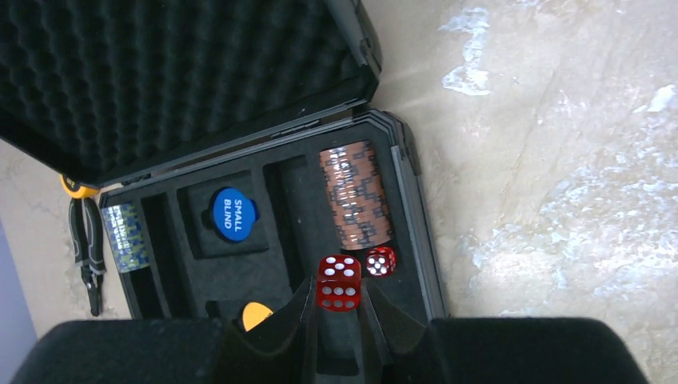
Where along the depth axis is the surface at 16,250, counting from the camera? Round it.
58 cm
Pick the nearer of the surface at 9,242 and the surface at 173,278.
The surface at 173,278
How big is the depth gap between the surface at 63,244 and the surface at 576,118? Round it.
29 cm
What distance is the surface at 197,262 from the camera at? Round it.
32 cm
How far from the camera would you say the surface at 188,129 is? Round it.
29 cm
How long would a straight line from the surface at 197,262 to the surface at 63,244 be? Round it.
34 cm
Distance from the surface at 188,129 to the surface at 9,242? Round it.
54 cm
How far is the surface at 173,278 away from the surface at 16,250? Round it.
44 cm
